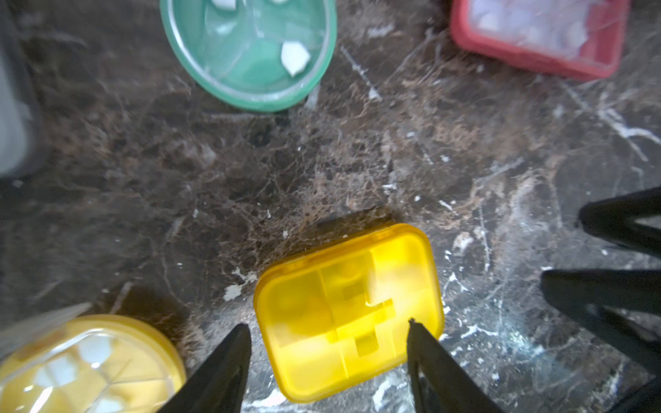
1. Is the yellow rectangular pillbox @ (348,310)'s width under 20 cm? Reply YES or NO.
YES.
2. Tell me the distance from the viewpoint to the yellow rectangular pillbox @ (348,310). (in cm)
12.1 cm.
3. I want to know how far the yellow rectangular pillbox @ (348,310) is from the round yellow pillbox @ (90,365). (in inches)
I'd say 5.0 in.
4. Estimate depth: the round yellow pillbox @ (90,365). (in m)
I'd say 0.111 m.
